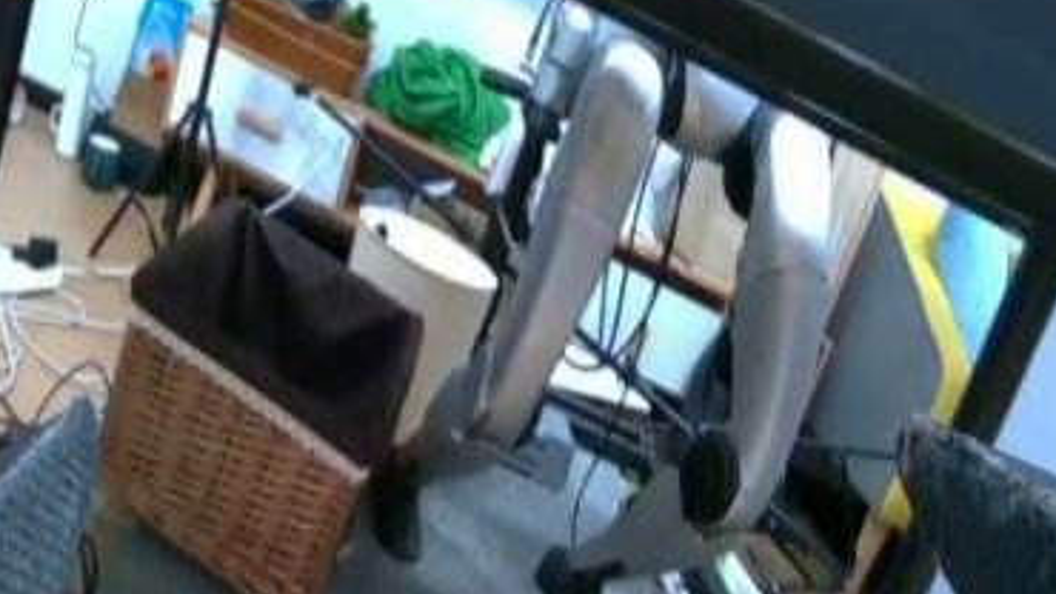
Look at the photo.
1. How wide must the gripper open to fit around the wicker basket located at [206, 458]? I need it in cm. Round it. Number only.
18
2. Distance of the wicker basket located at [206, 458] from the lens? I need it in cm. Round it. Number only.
106
